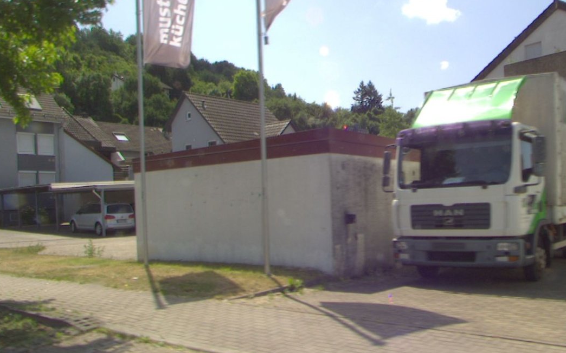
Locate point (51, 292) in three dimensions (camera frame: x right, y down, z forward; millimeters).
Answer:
(-3341, 1654, 8355)

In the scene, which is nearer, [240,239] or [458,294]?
[458,294]

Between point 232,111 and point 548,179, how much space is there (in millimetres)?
34355

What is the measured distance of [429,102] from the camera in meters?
9.60

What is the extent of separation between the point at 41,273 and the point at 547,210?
9510 millimetres

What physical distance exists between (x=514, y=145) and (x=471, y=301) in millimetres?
2455

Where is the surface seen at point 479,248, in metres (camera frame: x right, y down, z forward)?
(2.99, 1.04, 7.72)

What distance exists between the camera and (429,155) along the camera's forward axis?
9.92 metres

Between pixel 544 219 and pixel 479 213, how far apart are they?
5.47ft

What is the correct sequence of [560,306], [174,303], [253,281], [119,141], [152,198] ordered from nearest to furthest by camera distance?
[560,306], [174,303], [253,281], [152,198], [119,141]

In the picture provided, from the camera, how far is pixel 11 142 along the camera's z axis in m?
40.4

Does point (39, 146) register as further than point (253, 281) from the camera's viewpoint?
Yes

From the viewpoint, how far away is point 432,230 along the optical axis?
831cm

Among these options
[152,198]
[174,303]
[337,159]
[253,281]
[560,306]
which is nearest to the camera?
[560,306]

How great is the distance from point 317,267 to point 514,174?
3.72 meters

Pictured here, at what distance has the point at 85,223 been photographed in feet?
97.2

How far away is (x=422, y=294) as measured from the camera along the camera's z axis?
7.53 meters

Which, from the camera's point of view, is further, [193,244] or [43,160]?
[43,160]

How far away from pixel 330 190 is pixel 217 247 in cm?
302

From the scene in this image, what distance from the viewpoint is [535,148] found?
7496 mm

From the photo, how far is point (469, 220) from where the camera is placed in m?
7.89

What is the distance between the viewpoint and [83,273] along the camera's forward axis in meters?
10.4

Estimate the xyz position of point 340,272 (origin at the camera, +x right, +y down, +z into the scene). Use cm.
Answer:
(104, 164, 931)
